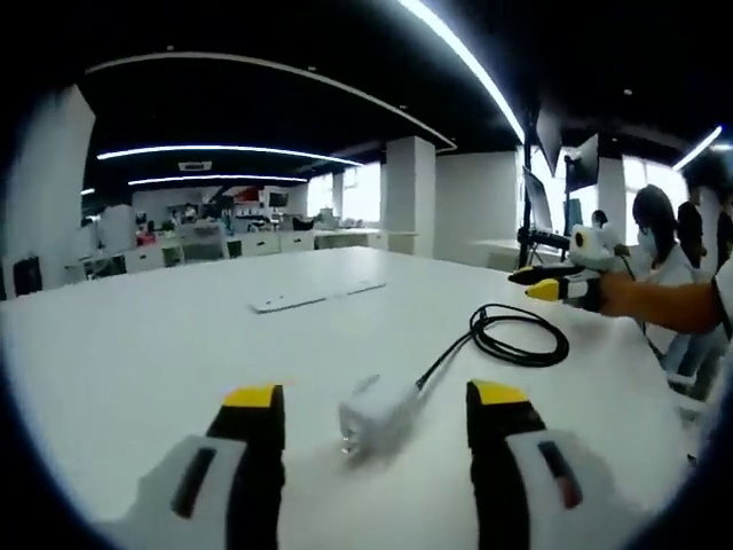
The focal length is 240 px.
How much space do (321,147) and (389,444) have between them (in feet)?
18.71

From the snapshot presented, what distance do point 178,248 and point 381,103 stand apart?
10.545 ft

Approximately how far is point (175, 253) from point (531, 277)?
2422mm

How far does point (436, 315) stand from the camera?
37.5 cm

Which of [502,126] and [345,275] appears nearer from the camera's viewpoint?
[345,275]

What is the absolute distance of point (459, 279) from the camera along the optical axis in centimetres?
63.4

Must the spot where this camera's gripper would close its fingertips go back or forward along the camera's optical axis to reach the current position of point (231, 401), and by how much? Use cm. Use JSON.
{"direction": "back", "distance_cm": 4.7}

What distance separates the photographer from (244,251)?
209.6cm

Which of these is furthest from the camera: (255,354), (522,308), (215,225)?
(215,225)

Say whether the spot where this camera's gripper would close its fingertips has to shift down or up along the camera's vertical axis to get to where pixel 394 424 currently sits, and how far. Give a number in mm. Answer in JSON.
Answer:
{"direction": "down", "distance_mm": 46}

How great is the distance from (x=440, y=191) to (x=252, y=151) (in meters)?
4.43

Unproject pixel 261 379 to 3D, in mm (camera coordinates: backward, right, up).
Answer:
(-196, -105, -100)

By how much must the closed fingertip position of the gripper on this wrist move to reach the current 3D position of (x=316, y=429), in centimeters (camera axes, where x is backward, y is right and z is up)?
(-2.2, -3.8, -6.2)

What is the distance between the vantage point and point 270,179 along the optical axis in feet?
18.91

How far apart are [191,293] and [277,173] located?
254.78 inches

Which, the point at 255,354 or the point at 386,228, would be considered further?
the point at 386,228

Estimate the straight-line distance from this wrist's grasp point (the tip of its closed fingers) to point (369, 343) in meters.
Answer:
0.16

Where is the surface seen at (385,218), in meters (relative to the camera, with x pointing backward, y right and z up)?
(-4.877, 0.268, 1.150)

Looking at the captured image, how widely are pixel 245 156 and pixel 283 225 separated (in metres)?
2.95

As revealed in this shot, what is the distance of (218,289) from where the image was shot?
456 millimetres

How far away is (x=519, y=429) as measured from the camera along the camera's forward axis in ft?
0.20

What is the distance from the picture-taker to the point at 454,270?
0.74 m

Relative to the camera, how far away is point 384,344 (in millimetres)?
281

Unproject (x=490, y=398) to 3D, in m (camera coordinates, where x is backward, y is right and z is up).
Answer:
(-0.083, 0.050, -0.052)

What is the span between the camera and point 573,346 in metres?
0.24

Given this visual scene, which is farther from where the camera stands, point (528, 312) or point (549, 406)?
point (528, 312)

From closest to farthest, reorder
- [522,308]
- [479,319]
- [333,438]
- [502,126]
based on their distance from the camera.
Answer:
1. [333,438]
2. [479,319]
3. [522,308]
4. [502,126]
